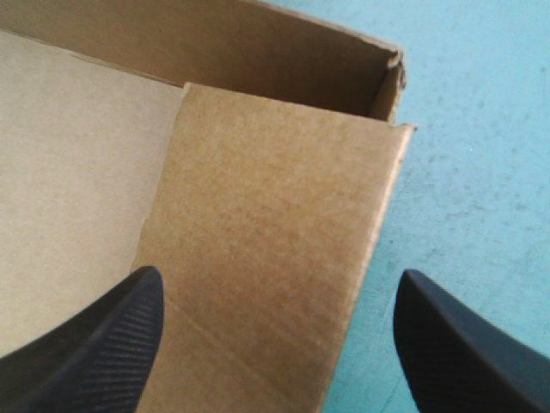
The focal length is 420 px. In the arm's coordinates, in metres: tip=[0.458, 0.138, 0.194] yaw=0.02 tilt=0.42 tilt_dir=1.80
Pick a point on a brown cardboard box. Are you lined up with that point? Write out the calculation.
Brown cardboard box: pixel (254, 206)
Going straight down, the gripper lands at: (278, 298)
Offset right in the picture ≈ -0.008 m
Offset up in the picture ≈ 0.026 m
Picture right, in the arm's axes = (cos(yaw), sin(yaw)) = (cos(0.02), sin(0.02)) = (1.000, 0.020)
Picture up, in the arm's axes = (-sin(yaw), cos(yaw)) = (-0.020, 1.000)
Move = offset right * picture right + offset up * picture up = -0.008 * (1.000, 0.020) + 0.026 * (-0.020, 1.000) = (-0.009, 0.026) m
Target = tip + move = (0.458, 0.138) + (-0.009, 0.026) = (0.449, 0.164) m
Distance to move = sqrt((-0.009)^2 + 0.026^2) = 0.028 m
Lined up (within 0.02 m)? 0.028 >= 0.02, so no
